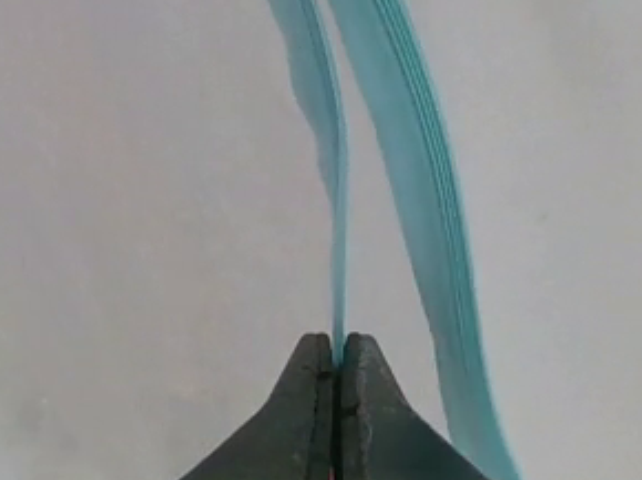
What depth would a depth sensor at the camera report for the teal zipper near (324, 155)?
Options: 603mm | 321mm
321mm
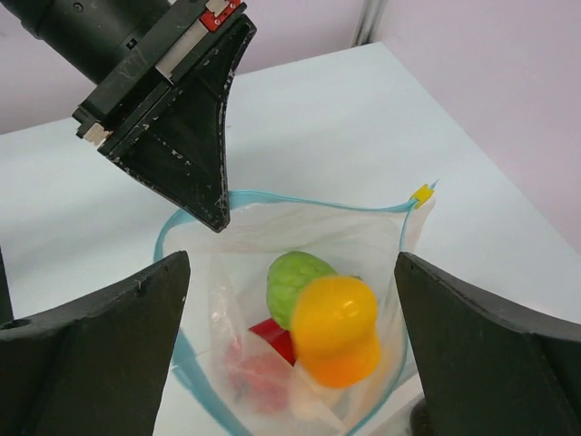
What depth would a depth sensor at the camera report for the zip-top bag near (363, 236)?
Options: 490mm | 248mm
490mm
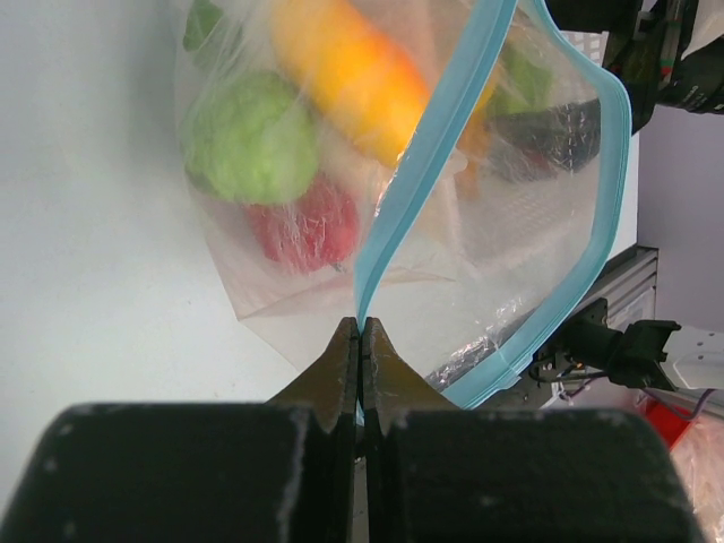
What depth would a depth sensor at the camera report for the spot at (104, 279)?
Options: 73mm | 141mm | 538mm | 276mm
276mm
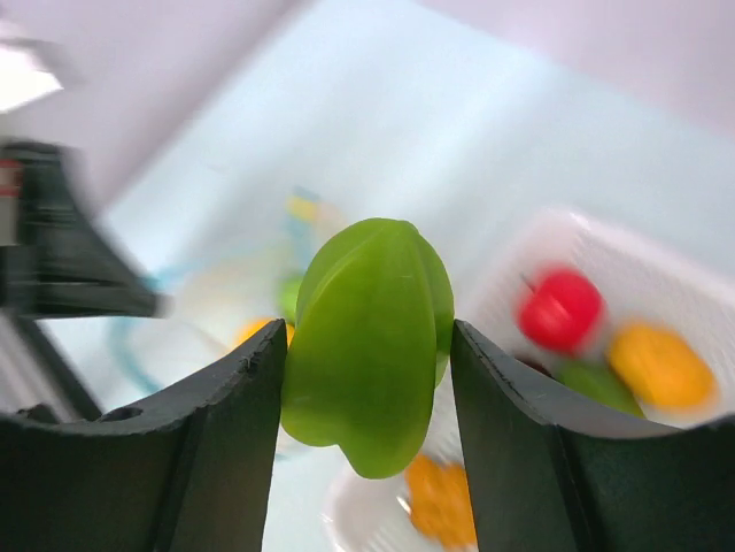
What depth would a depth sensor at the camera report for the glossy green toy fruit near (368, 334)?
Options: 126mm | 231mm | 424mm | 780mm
126mm
